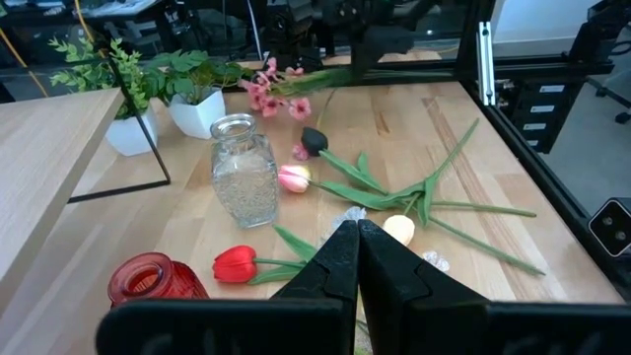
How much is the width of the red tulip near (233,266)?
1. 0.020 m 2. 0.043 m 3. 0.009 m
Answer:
2
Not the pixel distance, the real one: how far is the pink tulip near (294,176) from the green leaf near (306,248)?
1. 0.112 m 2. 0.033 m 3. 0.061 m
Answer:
1
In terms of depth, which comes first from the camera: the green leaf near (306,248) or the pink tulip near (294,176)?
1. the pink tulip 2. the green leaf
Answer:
2
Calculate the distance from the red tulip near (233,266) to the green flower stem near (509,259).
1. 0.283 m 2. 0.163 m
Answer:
1
